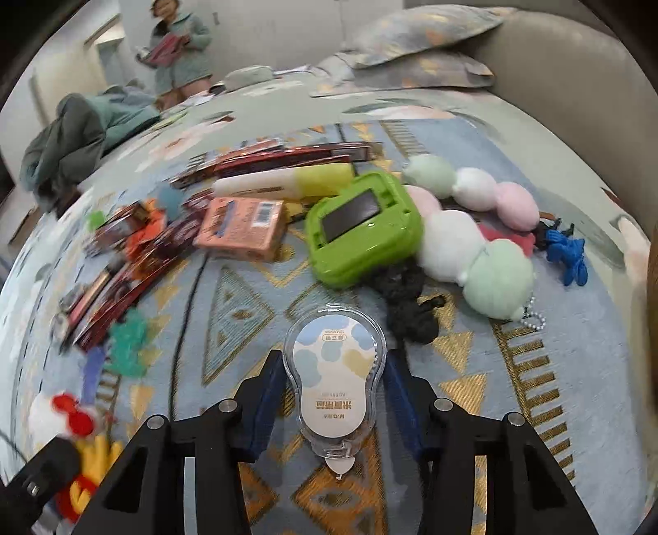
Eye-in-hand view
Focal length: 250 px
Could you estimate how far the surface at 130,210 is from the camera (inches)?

Approx. 6.2 in.

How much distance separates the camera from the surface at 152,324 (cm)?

Approx. 14.5 cm.

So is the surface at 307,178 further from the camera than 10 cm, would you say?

Yep.

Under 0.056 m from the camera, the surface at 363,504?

Nope.

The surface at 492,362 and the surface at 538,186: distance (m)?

Approx. 0.225 m.

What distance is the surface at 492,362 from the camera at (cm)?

Approx. 11.0 cm.

